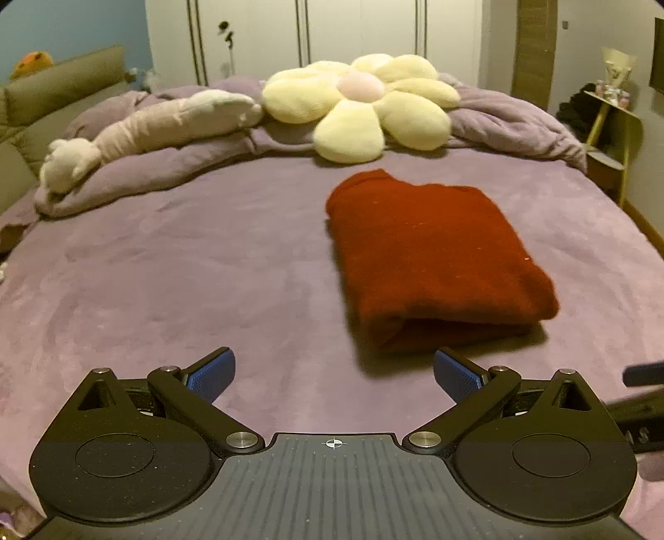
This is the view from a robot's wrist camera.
(1) Estimate the distance from the camera to the spot at (198, 104). Report lengths in cm. A rough figure will do.
Solution: 61
(2) Estimate the distance from the camera to the flower cushion at pixel (361, 108). Report lengths in cm. A rough figure will do.
Solution: 67
(3) Estimate the distance from the camera to the spot at (389, 359). Report lengths in cm. A rough figure will do.
Solution: 29
(4) Estimate the distance from the camera to the red sweater at pixel (431, 249). Report lengths in cm. A rough figure will do.
Solution: 29
(5) Estimate the distance from the camera to the spot at (455, 293). Report lengths in cm. A rough figure will do.
Solution: 26
(6) Estimate the distance from the camera to the purple bedspread at pixel (165, 266). Report lengths in cm. A rough figure will do.
Solution: 43
(7) Given 10 cm, is the spot at (312, 389) nearer the camera than that? Reply YES or NO.
Solution: NO
